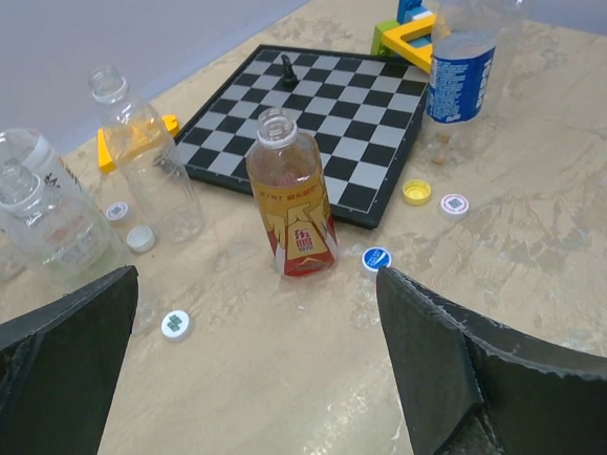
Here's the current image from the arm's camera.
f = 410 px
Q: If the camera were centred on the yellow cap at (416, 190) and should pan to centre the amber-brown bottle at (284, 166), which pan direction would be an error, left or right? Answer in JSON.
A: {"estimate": "right"}
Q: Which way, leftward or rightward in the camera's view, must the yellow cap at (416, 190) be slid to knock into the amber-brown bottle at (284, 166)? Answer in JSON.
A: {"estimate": "leftward"}
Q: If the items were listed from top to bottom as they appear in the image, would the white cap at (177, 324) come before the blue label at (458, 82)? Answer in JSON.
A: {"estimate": "no"}
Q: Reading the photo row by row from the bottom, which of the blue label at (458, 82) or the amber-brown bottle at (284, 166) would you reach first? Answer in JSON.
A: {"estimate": "the amber-brown bottle"}
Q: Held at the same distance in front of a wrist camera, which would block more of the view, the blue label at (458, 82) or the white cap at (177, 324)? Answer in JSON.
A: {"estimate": "the blue label"}
